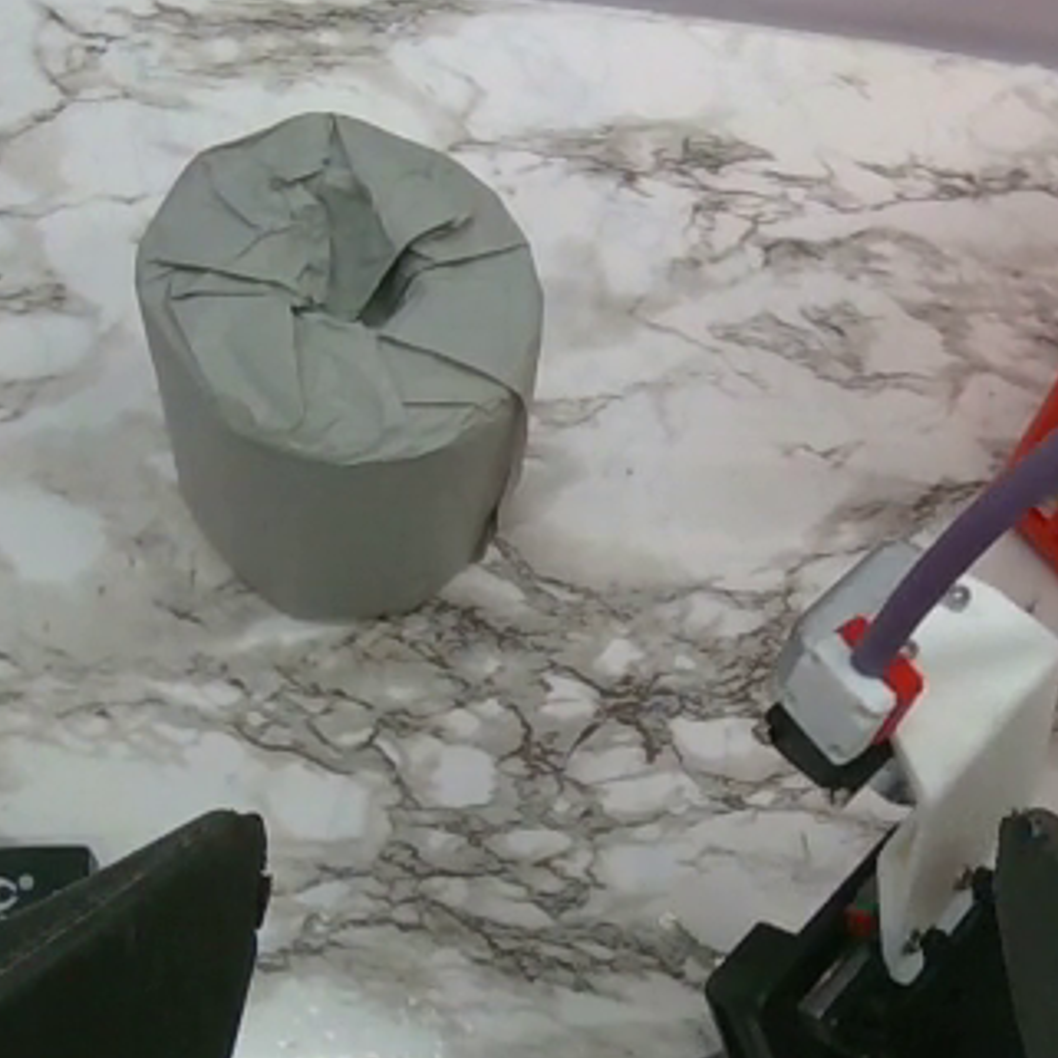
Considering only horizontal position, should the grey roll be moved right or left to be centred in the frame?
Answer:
Right.
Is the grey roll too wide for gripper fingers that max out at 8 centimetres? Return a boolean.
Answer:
True
